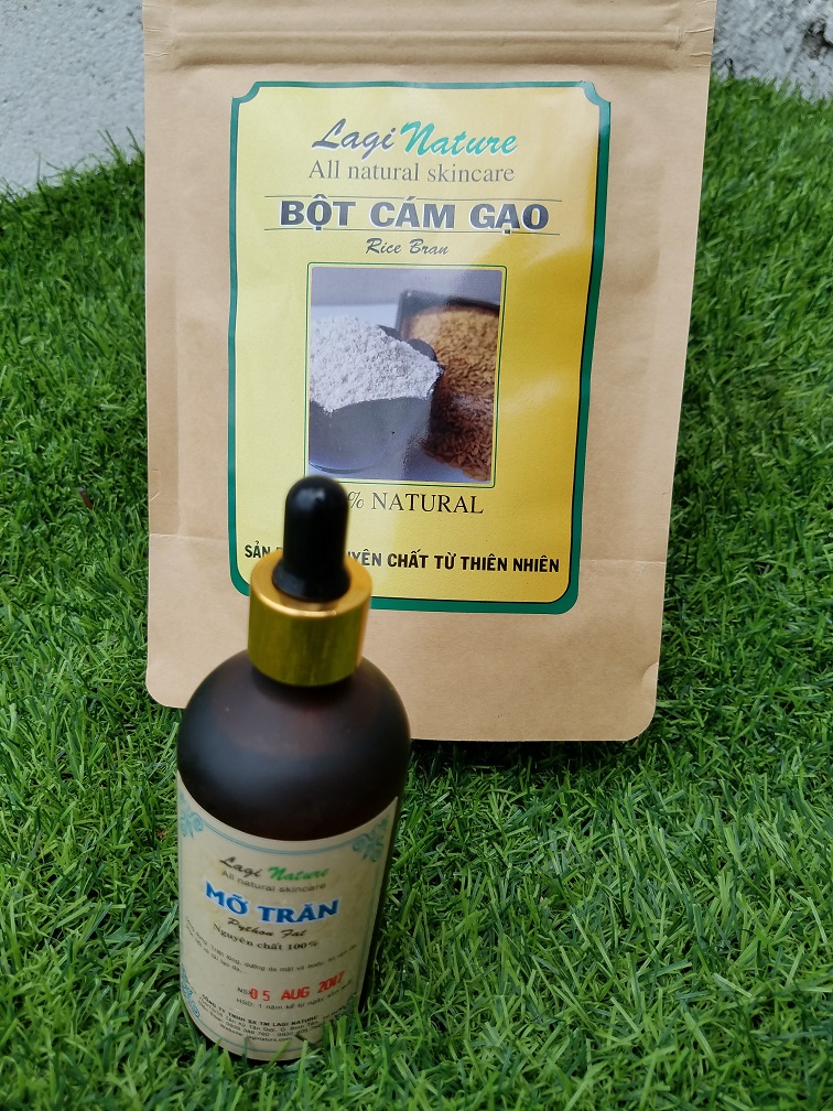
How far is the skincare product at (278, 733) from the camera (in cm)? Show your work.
Opposite edges: (297, 481), (297, 1057)
Real size ≈ 11.3 cm
Apparent size = 1057 − 481 = 576 px
Focal length ≈ 830 px
Depth = focal length × real size / apparent size = 830 × 11.3 / 576 = 16.3 cm
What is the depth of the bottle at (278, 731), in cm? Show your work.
Opposite edges: (297, 482), (297, 1059)
Real size ≈ 11.3 cm
Apparent size = 1059 − 482 = 577 px
Depth = focal length × real size / apparent size = 830 × 11.3 / 577 = 16.3 cm
